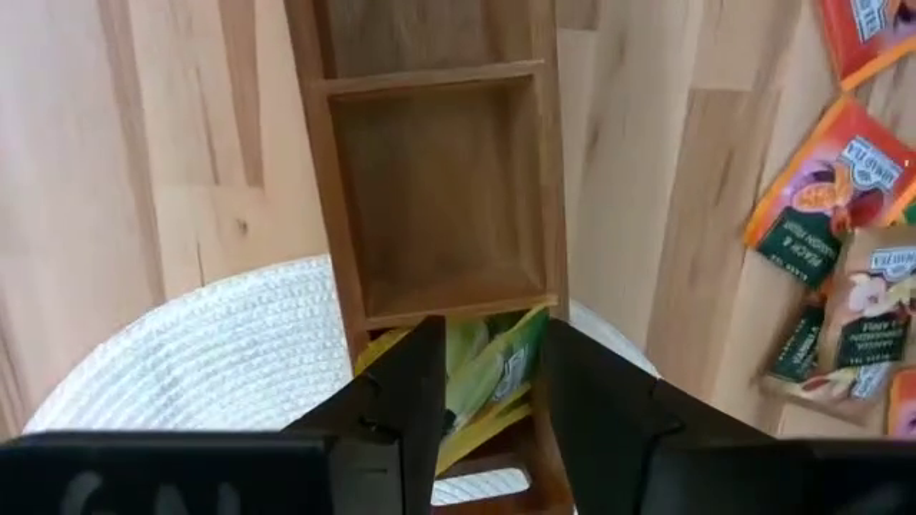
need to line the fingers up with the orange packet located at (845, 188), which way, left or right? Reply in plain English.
With the gripper as reference, the orange packet located at (845, 188) sits to the right.
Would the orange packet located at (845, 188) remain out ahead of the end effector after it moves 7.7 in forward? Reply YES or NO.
NO
